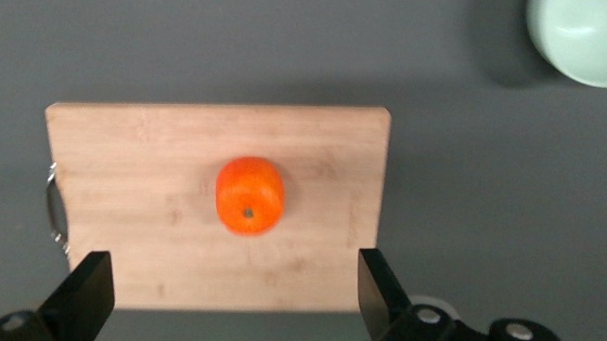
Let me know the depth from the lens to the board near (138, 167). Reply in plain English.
Estimated at 41.9 centimetres.
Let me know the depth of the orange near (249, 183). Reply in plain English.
Estimated at 37.2 centimetres.
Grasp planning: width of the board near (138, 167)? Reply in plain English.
32.7 centimetres wide.
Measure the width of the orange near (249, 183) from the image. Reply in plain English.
It's about 6.1 centimetres across.
